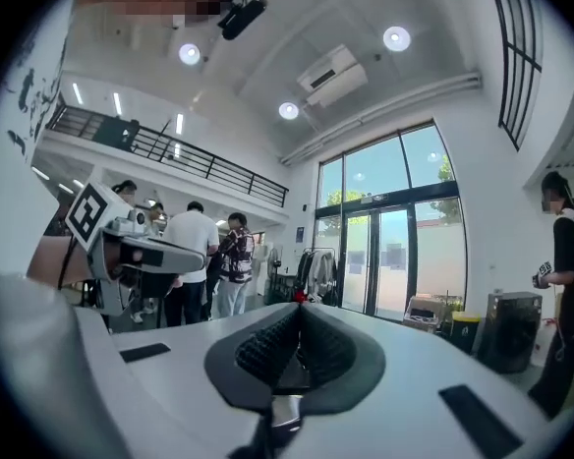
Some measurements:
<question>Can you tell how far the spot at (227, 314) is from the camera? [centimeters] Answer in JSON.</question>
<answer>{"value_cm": 171}</answer>
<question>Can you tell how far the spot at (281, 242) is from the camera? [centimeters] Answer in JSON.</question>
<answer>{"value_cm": 545}</answer>
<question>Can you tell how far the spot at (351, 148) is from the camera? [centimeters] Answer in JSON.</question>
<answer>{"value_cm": 424}</answer>
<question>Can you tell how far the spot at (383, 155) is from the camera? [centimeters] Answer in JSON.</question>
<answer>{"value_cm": 337}</answer>
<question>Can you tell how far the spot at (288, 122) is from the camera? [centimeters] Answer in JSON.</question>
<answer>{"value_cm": 510}</answer>
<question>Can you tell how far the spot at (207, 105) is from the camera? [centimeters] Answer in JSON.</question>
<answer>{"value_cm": 401}</answer>
